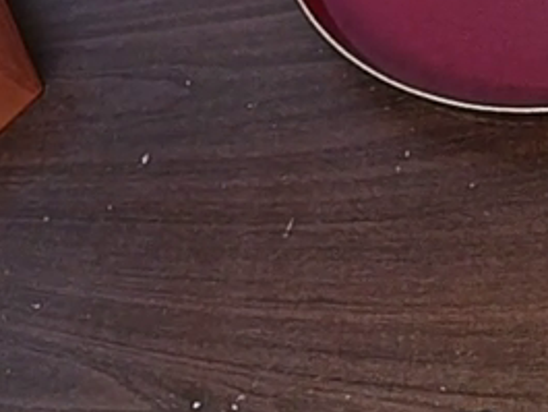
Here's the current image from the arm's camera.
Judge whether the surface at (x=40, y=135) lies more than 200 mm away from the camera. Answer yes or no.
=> yes
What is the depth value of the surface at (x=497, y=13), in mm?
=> approx. 341 mm
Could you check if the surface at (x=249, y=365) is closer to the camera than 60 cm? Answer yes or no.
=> yes
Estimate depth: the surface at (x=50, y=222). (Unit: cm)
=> approx. 43.1 cm
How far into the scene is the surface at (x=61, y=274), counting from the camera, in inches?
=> approx. 16.3 in
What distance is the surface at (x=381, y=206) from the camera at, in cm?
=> approx. 34.2 cm
